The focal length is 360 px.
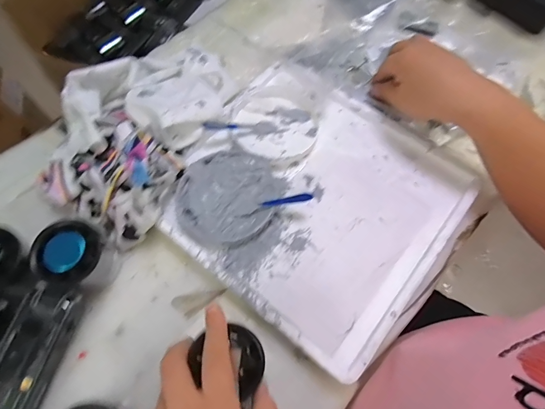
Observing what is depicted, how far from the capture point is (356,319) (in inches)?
12.68

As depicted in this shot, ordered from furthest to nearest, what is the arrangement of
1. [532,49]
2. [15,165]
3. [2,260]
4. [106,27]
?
1. [106,27]
2. [532,49]
3. [15,165]
4. [2,260]

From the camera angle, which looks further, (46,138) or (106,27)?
(106,27)

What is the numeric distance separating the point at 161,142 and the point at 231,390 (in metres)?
0.251

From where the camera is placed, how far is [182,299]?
340 mm

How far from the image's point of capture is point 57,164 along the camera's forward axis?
0.368 meters

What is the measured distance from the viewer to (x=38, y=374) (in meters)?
0.292

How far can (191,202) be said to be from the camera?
0.360 m

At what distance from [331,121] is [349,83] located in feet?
0.234

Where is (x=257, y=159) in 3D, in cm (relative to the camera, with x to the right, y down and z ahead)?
(-1.6, -4.7, 37.3)

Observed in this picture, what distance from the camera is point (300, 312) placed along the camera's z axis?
325 millimetres

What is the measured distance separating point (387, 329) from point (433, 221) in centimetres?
12.0

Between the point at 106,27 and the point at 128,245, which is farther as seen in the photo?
the point at 106,27

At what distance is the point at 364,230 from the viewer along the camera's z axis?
358mm

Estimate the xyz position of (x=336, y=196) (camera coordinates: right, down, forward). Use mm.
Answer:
(66, -8, 370)

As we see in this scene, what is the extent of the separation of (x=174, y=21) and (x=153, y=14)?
0.063 m

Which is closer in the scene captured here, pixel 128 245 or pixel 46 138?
pixel 128 245

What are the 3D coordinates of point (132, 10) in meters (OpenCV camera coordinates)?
(-0.310, -0.430, 0.792)

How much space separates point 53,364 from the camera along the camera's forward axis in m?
0.301

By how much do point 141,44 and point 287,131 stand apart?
527 mm

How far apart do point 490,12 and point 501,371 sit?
47.0cm

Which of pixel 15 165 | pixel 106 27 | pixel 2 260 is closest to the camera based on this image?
pixel 2 260

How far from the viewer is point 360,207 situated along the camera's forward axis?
36.8cm
